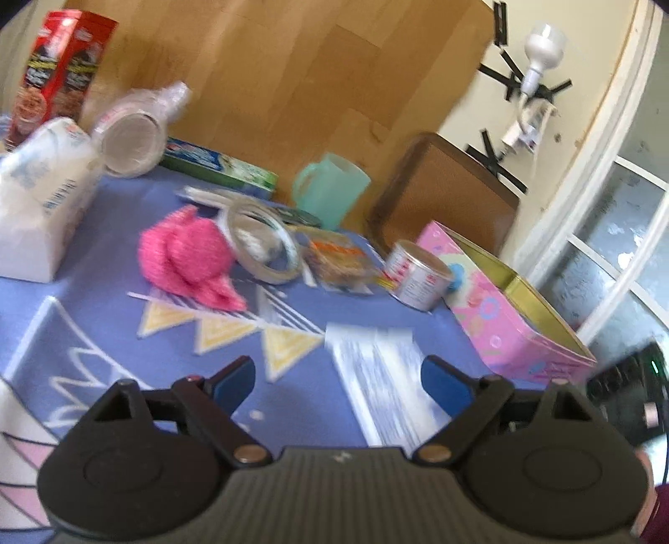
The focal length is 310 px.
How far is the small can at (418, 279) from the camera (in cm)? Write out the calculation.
Actual span ≈ 8.3 cm
Endpoints: (385, 259), (444, 295)
Span in the image = √((444 − 385)² + (295 − 259)²) = 69 px
Depth = focal length × actual span ÷ span in the image = 310 × 8.3 ÷ 69 = 37.3 cm
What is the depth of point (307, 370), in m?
0.198
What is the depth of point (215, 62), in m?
0.355
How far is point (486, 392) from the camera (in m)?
0.083
